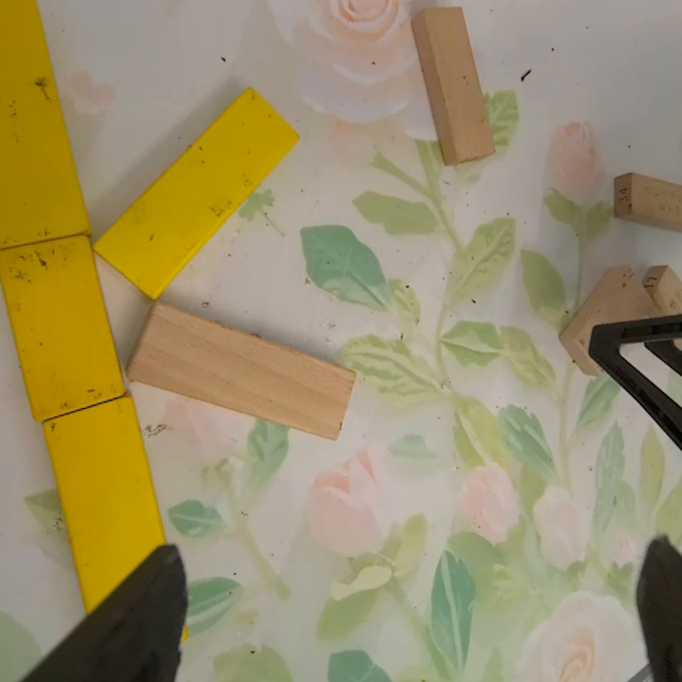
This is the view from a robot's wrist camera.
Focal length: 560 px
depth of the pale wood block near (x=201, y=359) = 22.4 centimetres
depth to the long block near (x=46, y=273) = 20.3 centimetres
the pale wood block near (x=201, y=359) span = 8.8 centimetres
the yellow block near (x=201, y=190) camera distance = 23.0 centimetres
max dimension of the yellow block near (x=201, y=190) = 8.8 centimetres
